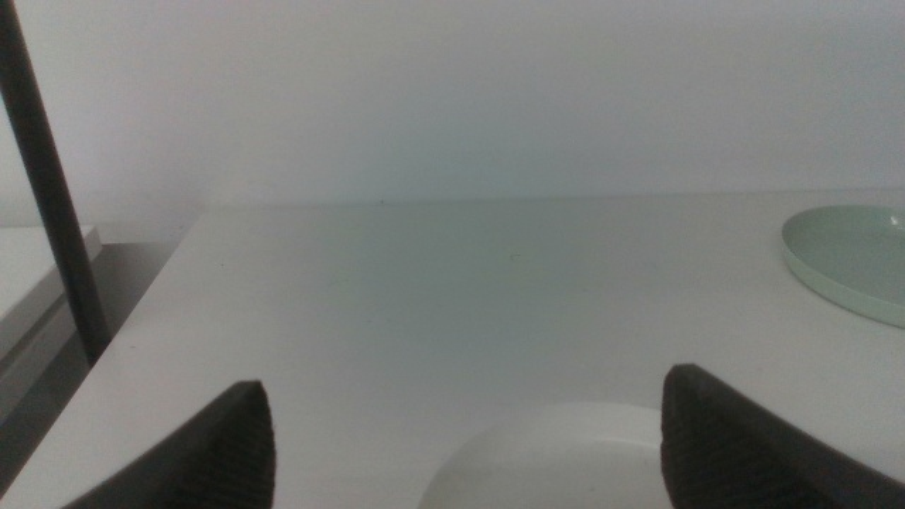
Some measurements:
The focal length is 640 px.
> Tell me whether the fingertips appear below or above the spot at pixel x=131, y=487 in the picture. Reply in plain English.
The fingertips appear above the spot at pixel x=131, y=487 in the picture.
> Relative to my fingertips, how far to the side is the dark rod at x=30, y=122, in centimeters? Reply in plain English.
The left/right gap between the gripper fingers and the dark rod at x=30, y=122 measures 26.6 cm left.
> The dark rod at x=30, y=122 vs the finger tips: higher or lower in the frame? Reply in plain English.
The dark rod at x=30, y=122 is higher in the frame.
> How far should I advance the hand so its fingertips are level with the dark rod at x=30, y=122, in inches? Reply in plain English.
Projected onto the approach axis, the distance from the fingertips to the dark rod at x=30, y=122 comes to 11.9 in.
